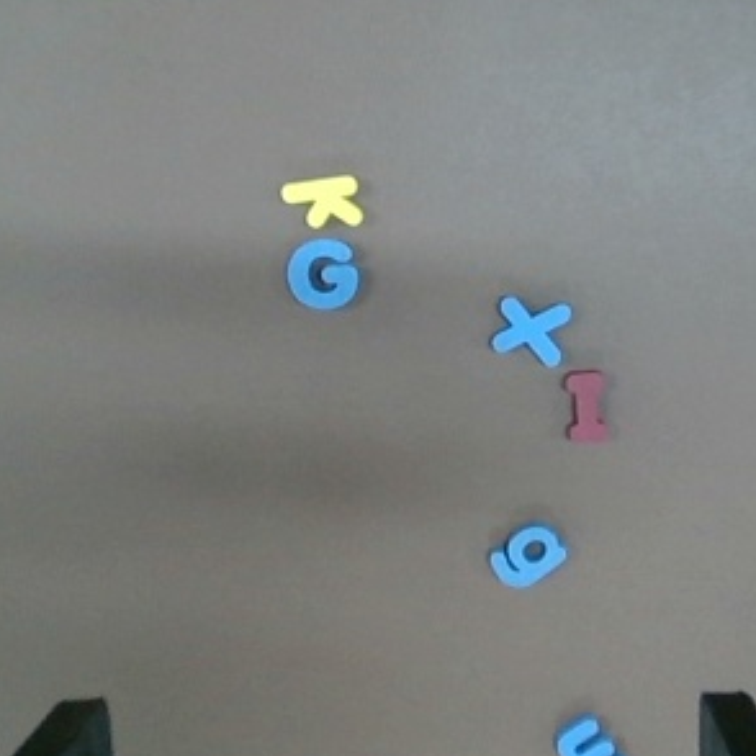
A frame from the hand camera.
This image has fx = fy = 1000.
> Any idea how wide the small blue letter at (322,276) is, in inches? Format: JSON
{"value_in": 1.3}
